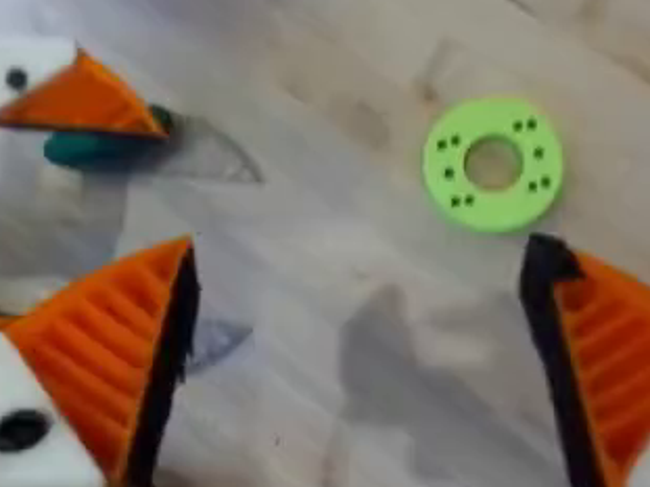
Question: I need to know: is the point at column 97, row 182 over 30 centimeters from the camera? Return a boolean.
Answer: True

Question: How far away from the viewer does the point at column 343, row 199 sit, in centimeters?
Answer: Looking through the camera, the point at column 343, row 199 is about 50.9 centimeters away.

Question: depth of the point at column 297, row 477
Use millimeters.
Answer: The distance between the lens and the point at column 297, row 477 is 503 millimeters.

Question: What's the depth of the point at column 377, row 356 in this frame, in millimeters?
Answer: Along the camera's viewing axis, the point at column 377, row 356 is 500 millimeters out.

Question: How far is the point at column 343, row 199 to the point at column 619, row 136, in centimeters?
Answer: The vector from the point at column 343, row 199 to the point at column 619, row 136 has a length of 18.3 centimeters.

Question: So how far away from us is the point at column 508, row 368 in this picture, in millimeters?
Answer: The camera sees the point at column 508, row 368 at a depth of 488 millimeters.

